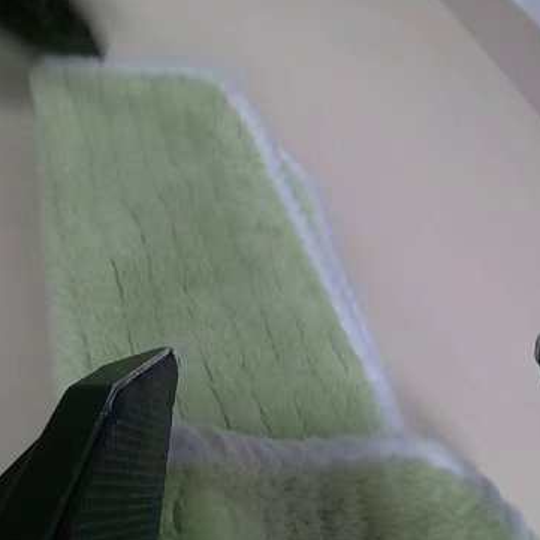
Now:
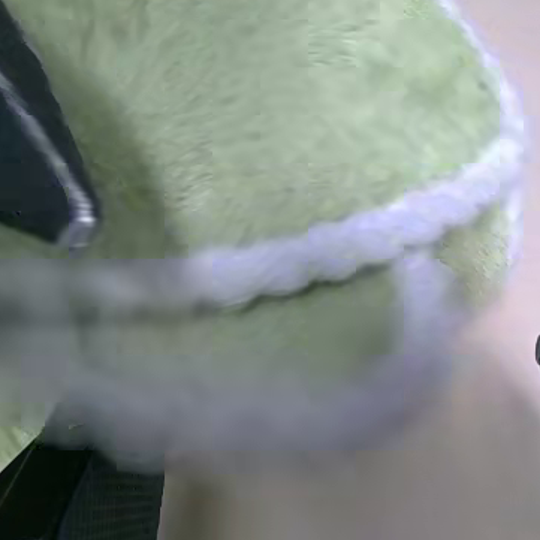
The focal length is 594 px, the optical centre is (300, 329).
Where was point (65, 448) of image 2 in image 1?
on the gripper
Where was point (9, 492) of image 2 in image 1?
on the gripper
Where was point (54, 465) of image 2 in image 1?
on the gripper
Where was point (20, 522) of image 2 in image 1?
on the gripper
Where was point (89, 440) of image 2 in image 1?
on the gripper
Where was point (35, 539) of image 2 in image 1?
on the gripper
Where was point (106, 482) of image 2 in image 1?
on the gripper
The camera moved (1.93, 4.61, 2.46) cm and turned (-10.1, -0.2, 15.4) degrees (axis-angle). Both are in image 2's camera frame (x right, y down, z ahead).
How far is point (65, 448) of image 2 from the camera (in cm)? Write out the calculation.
Match in image 1: it moves with the camera, so can't triangulate
Depth ~ 6.8 cm
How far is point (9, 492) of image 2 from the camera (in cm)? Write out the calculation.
Match in image 1: it moves with the camera, so can't triangulate
Depth ~ 6.3 cm
